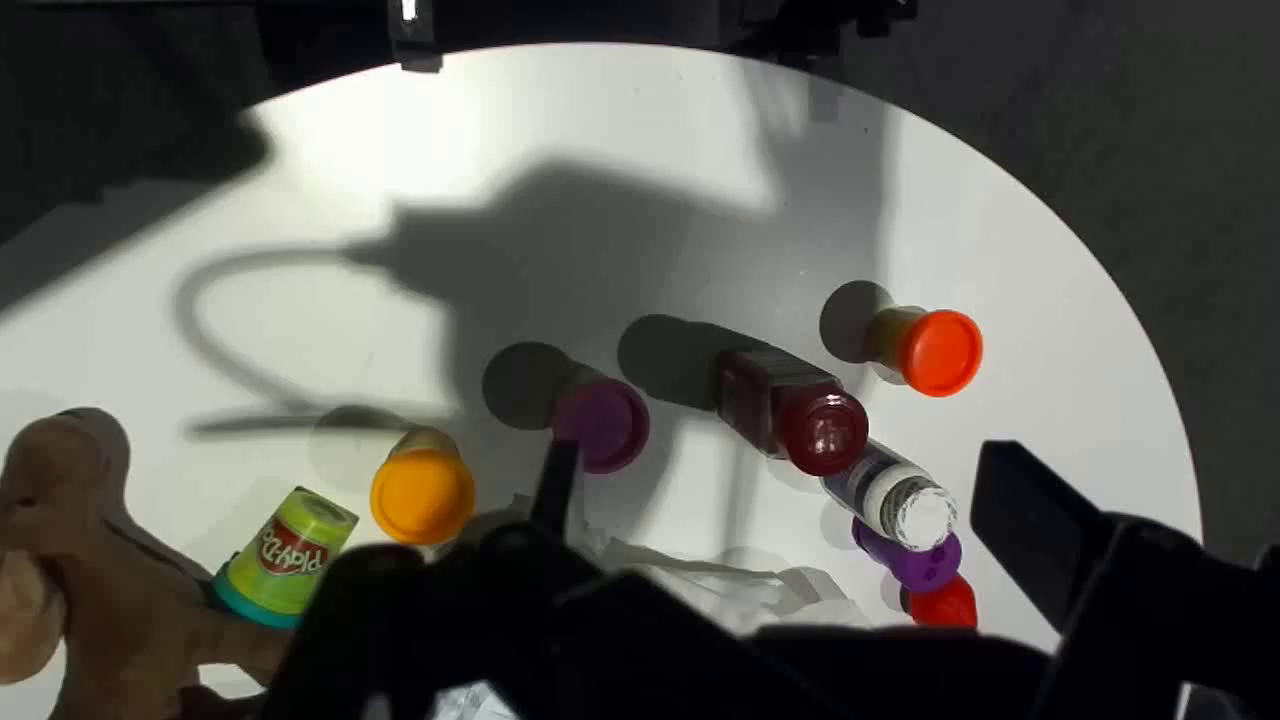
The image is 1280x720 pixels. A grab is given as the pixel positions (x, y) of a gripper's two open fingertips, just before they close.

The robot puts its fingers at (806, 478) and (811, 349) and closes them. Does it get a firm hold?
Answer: Yes

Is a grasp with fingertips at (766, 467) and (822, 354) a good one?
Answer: Yes

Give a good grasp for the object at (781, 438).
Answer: [[776, 493], [840, 338]]

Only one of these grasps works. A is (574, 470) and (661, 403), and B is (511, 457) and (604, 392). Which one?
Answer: A

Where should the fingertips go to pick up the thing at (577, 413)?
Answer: [[561, 434], [648, 378]]

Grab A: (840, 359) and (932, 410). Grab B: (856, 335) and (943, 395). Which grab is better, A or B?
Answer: B

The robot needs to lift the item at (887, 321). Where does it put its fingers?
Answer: [[893, 398], [939, 289]]

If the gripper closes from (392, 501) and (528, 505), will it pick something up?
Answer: No

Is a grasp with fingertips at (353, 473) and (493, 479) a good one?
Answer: Yes

